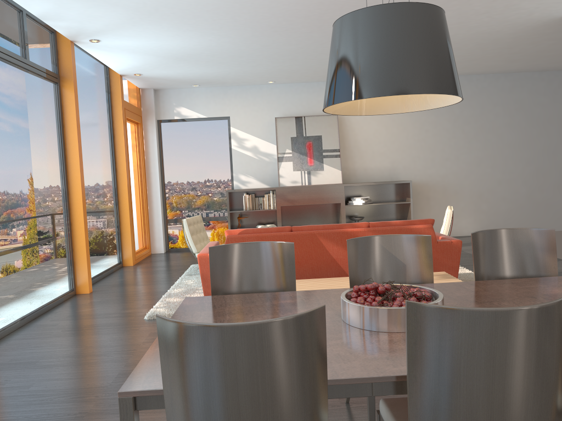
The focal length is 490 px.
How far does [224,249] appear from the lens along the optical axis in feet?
9.06

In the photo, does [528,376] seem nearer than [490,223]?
Yes

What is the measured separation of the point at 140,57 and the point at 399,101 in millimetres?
5543

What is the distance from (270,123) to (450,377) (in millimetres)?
8417

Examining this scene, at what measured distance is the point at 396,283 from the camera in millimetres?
2796

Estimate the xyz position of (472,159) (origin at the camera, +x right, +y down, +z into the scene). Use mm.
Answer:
(3769, -925, 9563)

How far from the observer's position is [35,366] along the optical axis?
3684 mm

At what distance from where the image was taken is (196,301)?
2.52m

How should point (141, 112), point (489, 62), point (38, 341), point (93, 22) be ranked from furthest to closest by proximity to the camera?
point (141, 112), point (489, 62), point (93, 22), point (38, 341)

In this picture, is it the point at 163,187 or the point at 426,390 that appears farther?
the point at 163,187

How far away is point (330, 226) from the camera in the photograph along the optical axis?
478 cm

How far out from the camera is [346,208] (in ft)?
30.9

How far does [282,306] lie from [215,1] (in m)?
3.69

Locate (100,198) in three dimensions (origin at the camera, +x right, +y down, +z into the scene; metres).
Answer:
(-2.70, -0.11, 7.26)

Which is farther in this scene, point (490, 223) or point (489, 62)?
point (490, 223)

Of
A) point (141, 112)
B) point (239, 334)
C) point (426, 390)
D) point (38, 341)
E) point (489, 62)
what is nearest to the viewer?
point (239, 334)

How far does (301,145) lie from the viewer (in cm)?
924

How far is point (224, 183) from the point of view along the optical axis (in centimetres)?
956

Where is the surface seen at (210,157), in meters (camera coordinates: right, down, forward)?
(-1.38, -0.96, 9.52)

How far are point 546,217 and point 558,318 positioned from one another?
9.53 m

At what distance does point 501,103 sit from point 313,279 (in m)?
6.90

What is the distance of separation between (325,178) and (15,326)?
588 cm

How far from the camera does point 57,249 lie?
576cm
